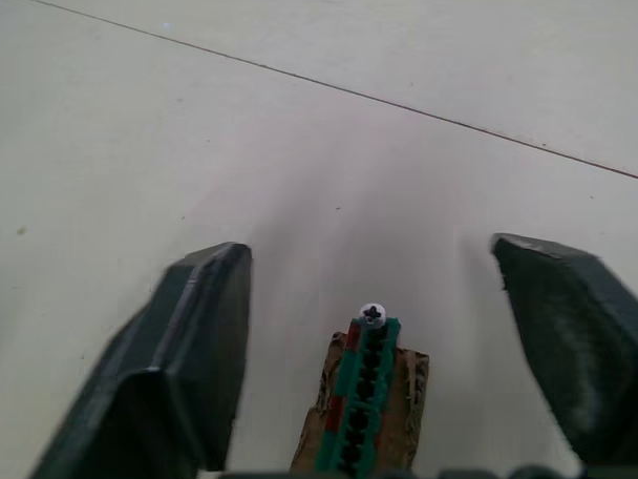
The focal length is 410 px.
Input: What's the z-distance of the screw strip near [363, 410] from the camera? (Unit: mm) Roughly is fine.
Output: 87 millimetres
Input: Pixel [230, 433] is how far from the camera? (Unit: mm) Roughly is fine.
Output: 73 millimetres
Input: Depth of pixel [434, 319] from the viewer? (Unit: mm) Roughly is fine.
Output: 109 millimetres
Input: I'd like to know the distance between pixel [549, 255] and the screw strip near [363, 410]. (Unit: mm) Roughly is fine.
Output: 48 millimetres
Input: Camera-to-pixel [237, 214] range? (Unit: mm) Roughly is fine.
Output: 135 millimetres
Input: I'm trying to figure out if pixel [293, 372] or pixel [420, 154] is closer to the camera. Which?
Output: pixel [293, 372]
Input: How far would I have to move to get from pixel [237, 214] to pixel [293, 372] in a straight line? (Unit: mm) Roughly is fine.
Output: 56 millimetres
